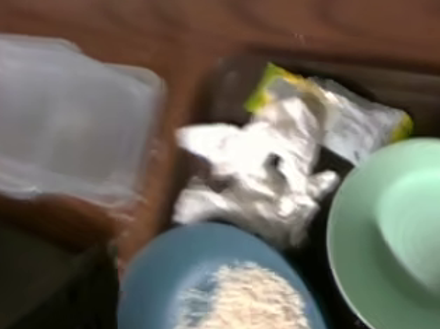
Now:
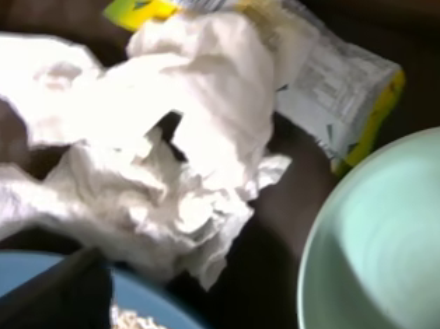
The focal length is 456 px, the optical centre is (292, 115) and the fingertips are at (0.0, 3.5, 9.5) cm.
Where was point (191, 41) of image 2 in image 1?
[273, 114]
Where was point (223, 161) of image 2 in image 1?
[294, 175]
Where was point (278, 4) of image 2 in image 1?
[322, 88]
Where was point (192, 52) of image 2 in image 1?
[275, 120]
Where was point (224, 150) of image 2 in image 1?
[293, 169]
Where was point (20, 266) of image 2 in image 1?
[207, 229]
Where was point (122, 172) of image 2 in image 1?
[254, 188]
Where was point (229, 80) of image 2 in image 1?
[291, 132]
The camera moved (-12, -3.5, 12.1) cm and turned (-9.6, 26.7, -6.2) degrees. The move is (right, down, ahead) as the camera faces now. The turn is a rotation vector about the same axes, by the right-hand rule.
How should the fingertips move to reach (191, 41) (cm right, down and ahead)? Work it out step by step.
Same point in image 1: (273, 114)
Lens distortion: small
Without the rotation = (273, 114) rotated by (9.6, -26.7, 6.2) degrees = (41, 14)
Disparity in x = 41 - 191 = -150 px
Pixels from centre = 41 - 292 = -251 px
Depth = (focal length * move right - pixels from centre * move ahead) / disparity = (456 * (-12) - (-251) * 12.1) / (-150) = (-5472 - (-3037.1)) / (-150) = -2434.9 / (-150) = 16.2 cm
Right of the camera = (x - centre x) * depth / focal length = (191 - 292) * 16.2 / 456 = -3.6 cm
Down from the camera = (y - centre y) * depth / focal length = (41 - 115) * 16.2 / 456 = -2.6 cm
Offset = (right, down, depth) - fingertips = (-3.6, -2.6, 16.2) - (0.0, 3.5, 9.5) = (-3.6, -6.1, 6.7) cm
Between the fingers? no
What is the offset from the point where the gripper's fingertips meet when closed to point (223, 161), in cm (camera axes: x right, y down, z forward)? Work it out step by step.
Same point in image 1: (294, 175)
Lens distortion: small
Without the rotation = (294, 175) rotated by (9.6, -26.7, 6.2) degrees = (63, 87)
Disparity in x = 63 - 223 = -160 px
Pixels from centre = 63 - 292 = -229 px
Depth = (focal length * move right - pixels from centre * move ahead) / disparity = (456 * (-12) - (-229) * 12.1) / (-160) = (-5472 - (-2770.9)) / (-160) = -2701.1 / (-160) = 16.9 cm
Right of the camera = (x - centre x) * depth / focal length = (223 - 292) * 16.9 / 456 = -2.6 cm
Down from the camera = (y - centre y) * depth / focal length = (161 - 115) * 16.9 / 456 = 1.7 cm
Offset = (right, down, depth) - fingertips = (-2.6, 1.7, 16.9) - (0.0, 3.5, 9.5) = (-2.6, -1.8, 7.4) cm
Between the fingers? no
